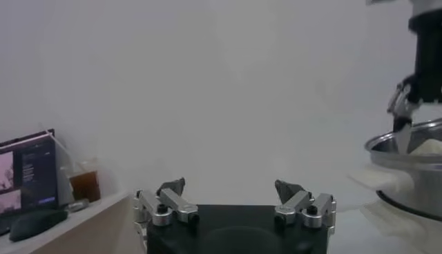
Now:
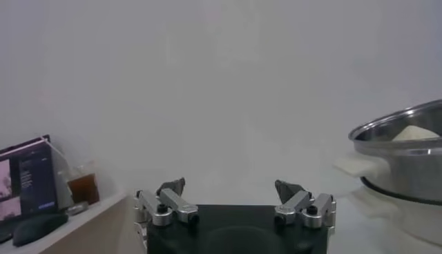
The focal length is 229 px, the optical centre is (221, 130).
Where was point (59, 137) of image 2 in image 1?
[63, 132]
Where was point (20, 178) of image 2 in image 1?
[22, 171]
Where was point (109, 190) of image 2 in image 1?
[110, 189]
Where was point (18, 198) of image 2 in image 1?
[19, 191]
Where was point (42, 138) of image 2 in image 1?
[47, 132]
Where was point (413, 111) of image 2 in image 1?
[435, 124]
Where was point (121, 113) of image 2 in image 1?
[128, 111]
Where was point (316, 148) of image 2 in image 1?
[325, 156]
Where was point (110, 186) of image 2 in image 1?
[112, 184]
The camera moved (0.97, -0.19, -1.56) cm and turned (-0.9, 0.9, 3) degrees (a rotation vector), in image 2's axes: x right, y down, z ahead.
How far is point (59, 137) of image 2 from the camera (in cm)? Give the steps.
Match in image 1: (63, 132)
Lens distortion: small
With the camera's turn undone = (63, 132) rotated by (0.9, -0.9, -3) degrees = (58, 137)
Disparity in x = 58 - 59 = -1 px, too small to triangulate
Depth ~ 73.9 cm
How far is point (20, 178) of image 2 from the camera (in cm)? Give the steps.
Match in image 1: (22, 171)
Lens distortion: small
With the camera's turn undone = (22, 171) rotated by (0.9, -0.9, -3) degrees = (19, 178)
Disparity in x = 19 - 20 = -1 px, too small to triangulate
Depth ~ 74.1 cm
